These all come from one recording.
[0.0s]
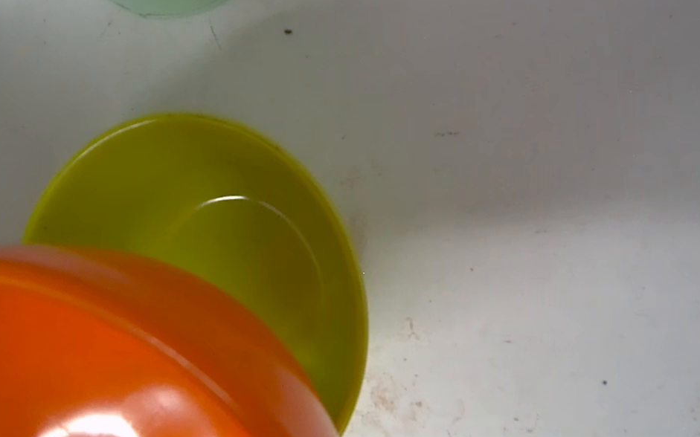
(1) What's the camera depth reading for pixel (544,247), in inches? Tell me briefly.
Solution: It's about 6.8 inches away.
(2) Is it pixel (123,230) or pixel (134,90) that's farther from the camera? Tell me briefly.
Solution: Pixel (134,90) is further.
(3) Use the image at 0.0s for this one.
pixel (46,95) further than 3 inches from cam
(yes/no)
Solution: yes
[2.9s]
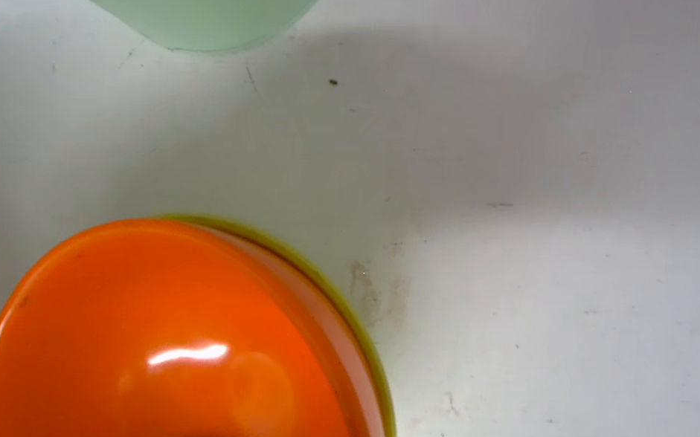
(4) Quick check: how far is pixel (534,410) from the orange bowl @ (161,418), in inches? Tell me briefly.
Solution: The distance is about 4.8 inches.
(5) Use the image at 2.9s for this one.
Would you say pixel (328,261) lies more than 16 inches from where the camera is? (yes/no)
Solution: no
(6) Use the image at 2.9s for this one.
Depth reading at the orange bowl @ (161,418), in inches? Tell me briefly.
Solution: Depth: 5.8 inches.
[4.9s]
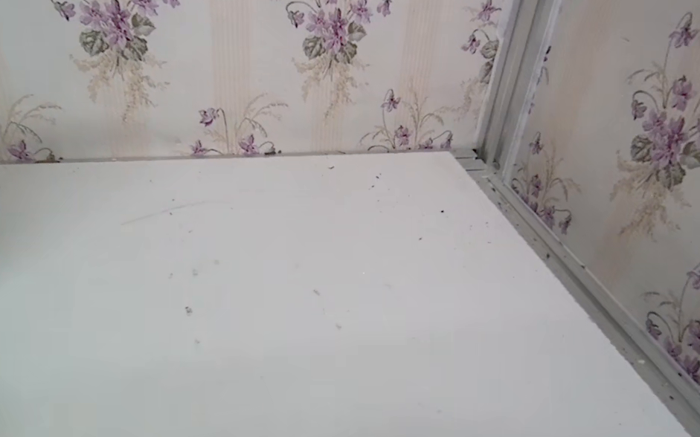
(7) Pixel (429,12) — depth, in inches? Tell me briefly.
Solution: Approximately 22.5 inches.
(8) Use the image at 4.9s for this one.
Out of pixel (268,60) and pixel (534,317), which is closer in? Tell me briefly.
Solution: Pixel (534,317) is the nearer one.
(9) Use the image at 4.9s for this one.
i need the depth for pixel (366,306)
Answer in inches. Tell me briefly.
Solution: Depth: 14.6 inches.
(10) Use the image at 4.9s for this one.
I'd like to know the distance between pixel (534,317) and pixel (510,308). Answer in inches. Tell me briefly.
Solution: ~0.7 inches
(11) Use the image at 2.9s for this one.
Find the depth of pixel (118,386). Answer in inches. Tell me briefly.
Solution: I'd say 5.6 inches.
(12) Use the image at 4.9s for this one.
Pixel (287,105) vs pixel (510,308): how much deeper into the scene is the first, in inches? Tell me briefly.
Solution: 7.6 inches more distance.
